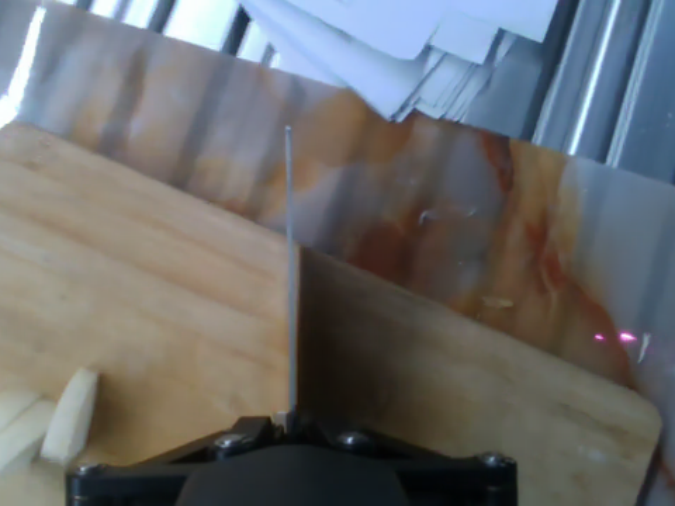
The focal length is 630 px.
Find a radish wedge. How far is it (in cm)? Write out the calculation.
Location: (69, 426)
Edges: (57, 463), (88, 371)
Span in the image = √((88 − 57)² + (463 − 371)²) = 97 px
Physical span ≈ 3.9 cm
Distance from the camera = focal length × physical span / span in the image = 630 × 3.9 / 97 = 25.3 cm
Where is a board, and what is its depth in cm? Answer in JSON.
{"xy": [414, 371], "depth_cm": 28.7}
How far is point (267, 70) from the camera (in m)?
0.33
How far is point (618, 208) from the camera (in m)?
0.32
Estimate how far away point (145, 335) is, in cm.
28.5
